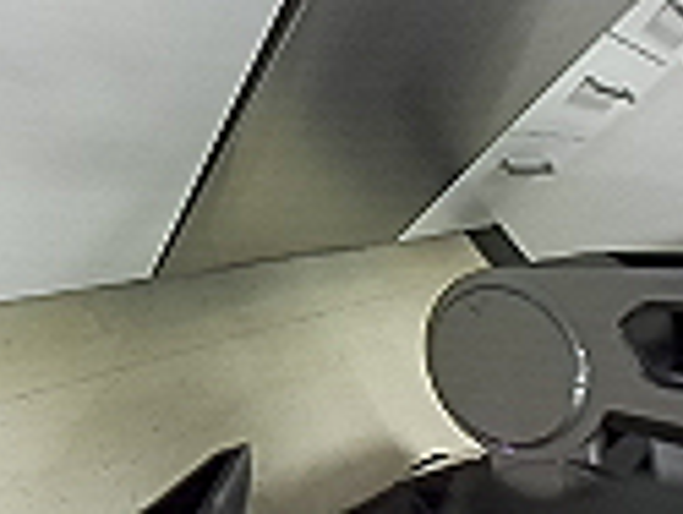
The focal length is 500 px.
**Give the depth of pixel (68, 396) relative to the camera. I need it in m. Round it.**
0.70 meters from the camera.

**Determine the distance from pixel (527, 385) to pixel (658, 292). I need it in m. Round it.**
approx 0.10 meters

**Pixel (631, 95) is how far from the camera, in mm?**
Roughly 1157 millimeters from the viewpoint.

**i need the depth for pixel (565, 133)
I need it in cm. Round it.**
It's about 119 centimeters away.

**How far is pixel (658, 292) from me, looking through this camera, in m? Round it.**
Estimated at 0.27 meters.

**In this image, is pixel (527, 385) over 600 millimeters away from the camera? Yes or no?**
no

